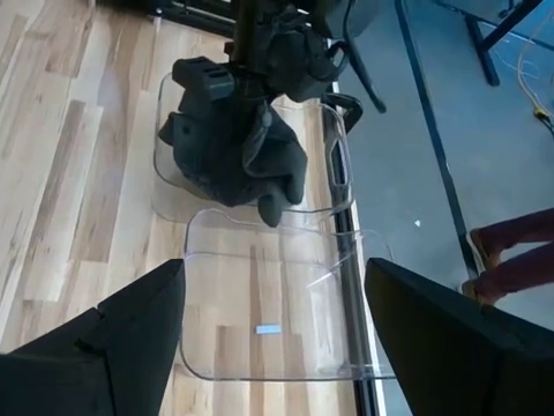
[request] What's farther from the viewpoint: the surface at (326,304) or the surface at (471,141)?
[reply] surface at (471,141)
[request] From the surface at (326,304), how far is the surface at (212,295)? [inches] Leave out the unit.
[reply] 6.3
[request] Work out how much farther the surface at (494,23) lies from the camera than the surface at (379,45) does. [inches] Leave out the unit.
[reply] 28.6
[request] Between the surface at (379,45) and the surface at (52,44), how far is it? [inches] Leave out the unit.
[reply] 92.7
